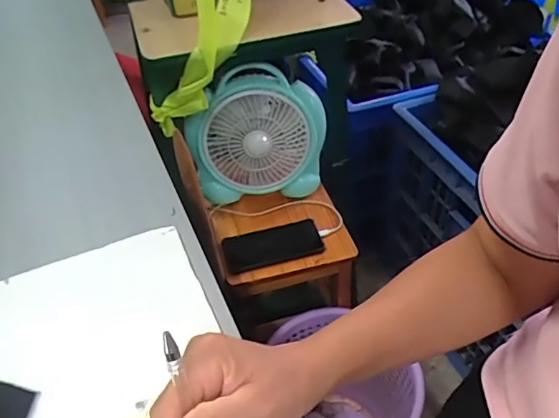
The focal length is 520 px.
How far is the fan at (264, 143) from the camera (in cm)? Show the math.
Edges: (183, 131), (326, 131)
Physical size ≈ 25.3 cm
Apparent size = 326 - 183 = 143 px
Distance from the camera = focal length · physical size / apparent size = 520 · 25.3 / 143 = 92.0 cm
